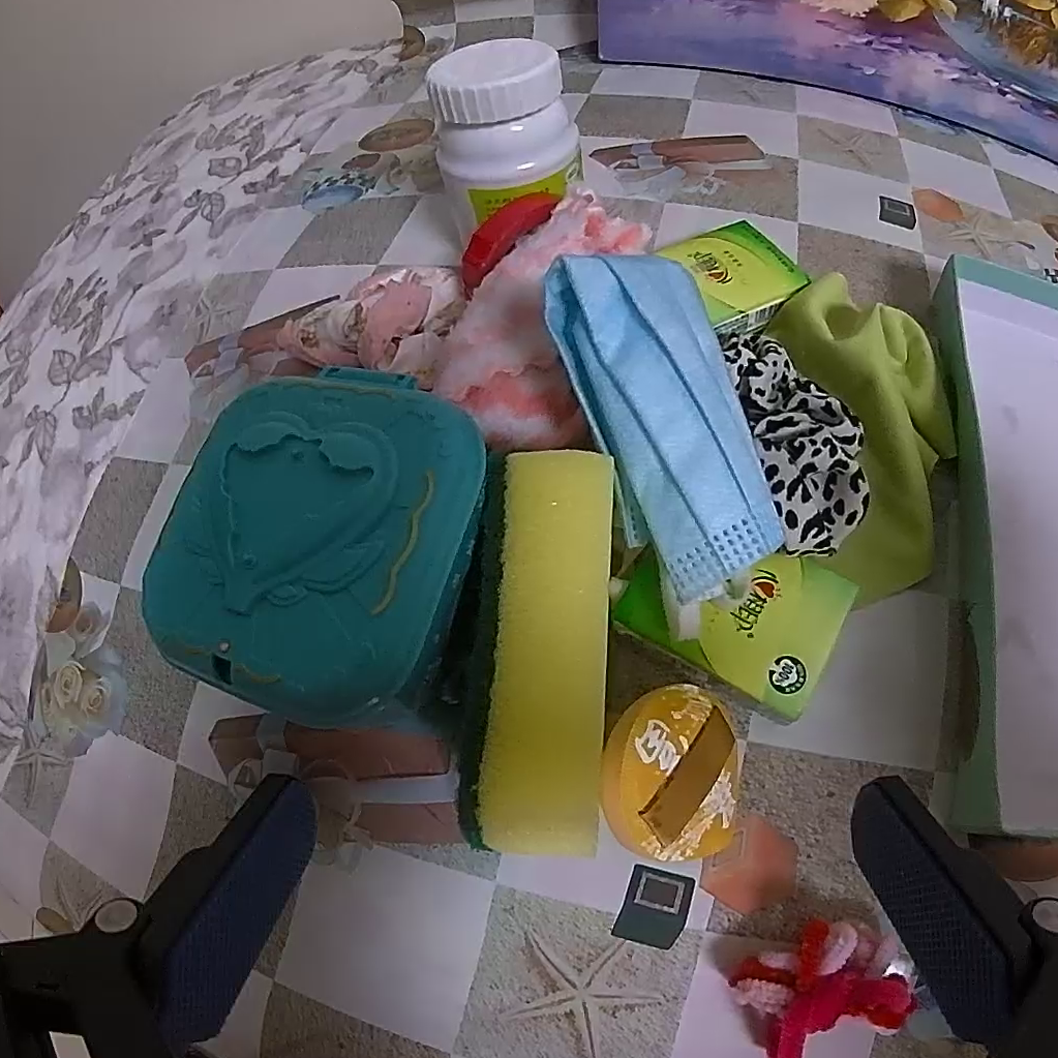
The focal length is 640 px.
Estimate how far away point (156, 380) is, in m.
0.271
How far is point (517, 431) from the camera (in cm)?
19.3
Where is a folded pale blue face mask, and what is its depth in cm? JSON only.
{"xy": [671, 427], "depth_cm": 14.7}
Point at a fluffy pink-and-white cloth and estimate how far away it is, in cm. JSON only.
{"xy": [511, 344], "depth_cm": 18.8}
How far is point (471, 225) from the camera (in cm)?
23.4
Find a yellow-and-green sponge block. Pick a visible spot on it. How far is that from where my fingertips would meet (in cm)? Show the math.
Where the fingertips would meet: at (578, 764), depth ~ 13.1 cm
Yellow-and-green sponge block: at (547, 655), depth ~ 13.5 cm
Forward = object depth - fingertip depth = 13.5 - 13.1 = 0.4 cm
Right of the fingertips ~ -0.7 cm
Down from the fingertips ~ -2.3 cm
Distance = sqrt(forward**2 + right**2 + down**2) = sqrt(0.4**2 + (-0.7)**2 + (-2.3)**2) = 2.4 cm
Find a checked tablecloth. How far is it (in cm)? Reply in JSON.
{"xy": [480, 1006], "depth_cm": 17.0}
